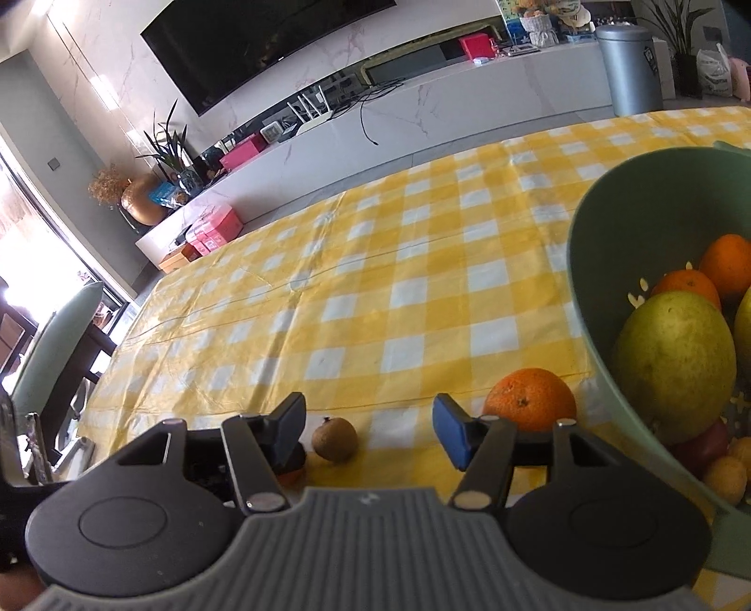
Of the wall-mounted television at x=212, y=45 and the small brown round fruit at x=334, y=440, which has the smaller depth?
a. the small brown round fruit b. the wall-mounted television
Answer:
a. the small brown round fruit
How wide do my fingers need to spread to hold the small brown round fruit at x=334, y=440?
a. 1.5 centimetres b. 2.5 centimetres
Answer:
b. 2.5 centimetres
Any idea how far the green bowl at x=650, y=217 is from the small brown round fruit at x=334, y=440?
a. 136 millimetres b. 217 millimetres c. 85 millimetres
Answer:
b. 217 millimetres
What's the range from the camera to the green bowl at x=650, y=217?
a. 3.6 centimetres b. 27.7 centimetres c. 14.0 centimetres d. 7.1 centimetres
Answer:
c. 14.0 centimetres
